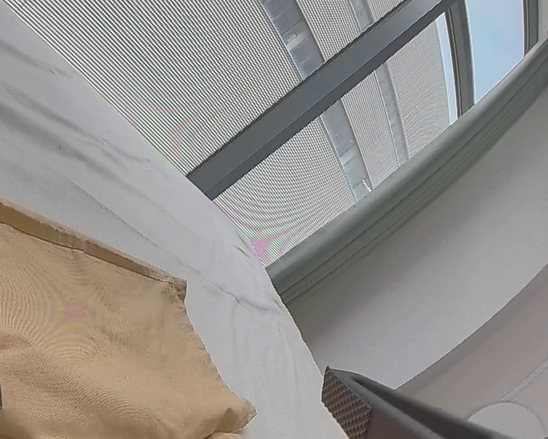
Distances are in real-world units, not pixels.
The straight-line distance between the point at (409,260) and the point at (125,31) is 1868 millimeters.
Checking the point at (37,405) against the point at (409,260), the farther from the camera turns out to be the point at (409,260).
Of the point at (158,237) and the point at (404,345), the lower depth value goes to the point at (158,237).
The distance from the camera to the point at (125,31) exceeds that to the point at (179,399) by 673 millimeters.
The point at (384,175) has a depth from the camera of 1972 millimeters.
